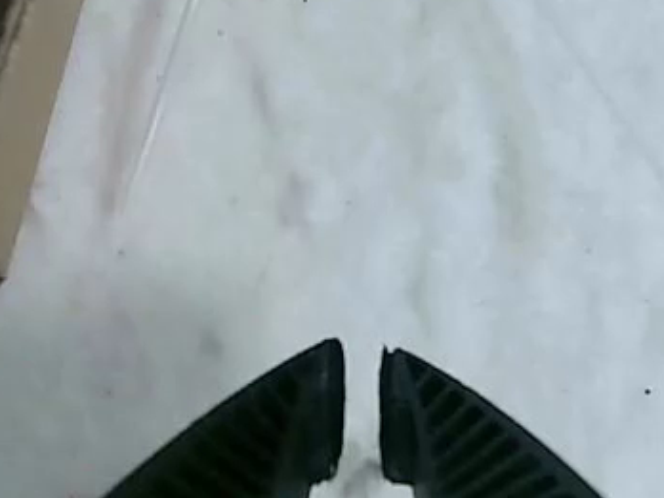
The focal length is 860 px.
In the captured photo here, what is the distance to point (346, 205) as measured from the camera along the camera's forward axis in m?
0.208

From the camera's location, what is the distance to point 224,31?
21.5 cm

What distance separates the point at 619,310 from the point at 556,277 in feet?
0.062

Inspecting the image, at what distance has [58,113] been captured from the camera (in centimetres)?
20.1

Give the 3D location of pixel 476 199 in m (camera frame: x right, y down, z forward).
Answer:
(0.036, -0.013, 0.214)

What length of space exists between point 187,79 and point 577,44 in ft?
0.347

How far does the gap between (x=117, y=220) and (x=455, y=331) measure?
0.266 feet

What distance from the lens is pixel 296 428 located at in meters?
0.120

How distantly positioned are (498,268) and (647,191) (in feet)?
0.165

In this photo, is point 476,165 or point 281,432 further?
point 476,165

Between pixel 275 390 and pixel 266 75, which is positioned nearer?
pixel 275 390

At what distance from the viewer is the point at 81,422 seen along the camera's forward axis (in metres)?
0.182

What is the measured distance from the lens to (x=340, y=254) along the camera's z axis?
0.204 meters

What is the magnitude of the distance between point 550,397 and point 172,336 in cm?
9.0

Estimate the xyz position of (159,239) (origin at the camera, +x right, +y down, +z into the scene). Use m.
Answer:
(-0.038, -0.002, 0.196)

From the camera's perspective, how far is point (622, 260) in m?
0.218

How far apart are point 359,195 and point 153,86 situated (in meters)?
0.054

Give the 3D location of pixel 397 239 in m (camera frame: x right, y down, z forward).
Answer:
(0.016, -0.002, 0.207)

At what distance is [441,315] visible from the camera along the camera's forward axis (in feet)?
0.669

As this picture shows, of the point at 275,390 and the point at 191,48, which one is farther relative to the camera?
the point at 191,48

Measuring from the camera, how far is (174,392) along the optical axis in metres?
0.187
